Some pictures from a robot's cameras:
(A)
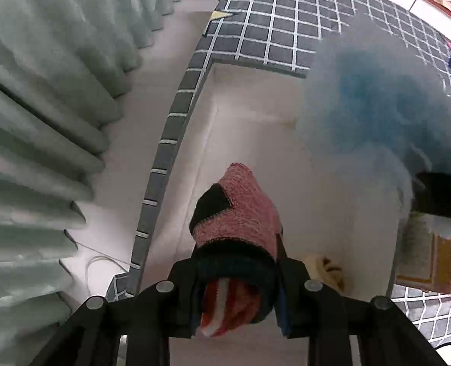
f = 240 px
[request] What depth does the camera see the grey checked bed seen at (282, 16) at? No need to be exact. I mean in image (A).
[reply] 13 inches
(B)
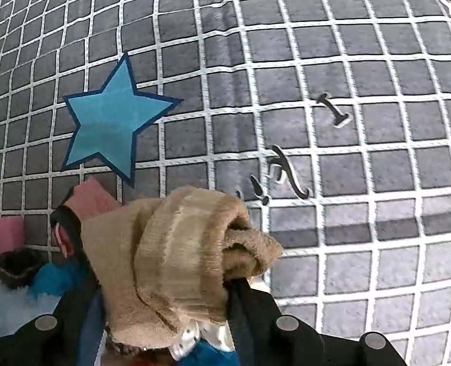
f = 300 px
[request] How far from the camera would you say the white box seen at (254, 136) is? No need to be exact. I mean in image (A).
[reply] 11 inches
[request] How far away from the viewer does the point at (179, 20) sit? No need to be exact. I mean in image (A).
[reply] 41 inches
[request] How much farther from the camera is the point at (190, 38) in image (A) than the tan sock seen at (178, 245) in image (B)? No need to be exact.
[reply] 35 inches
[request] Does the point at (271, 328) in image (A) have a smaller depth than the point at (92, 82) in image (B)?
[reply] yep
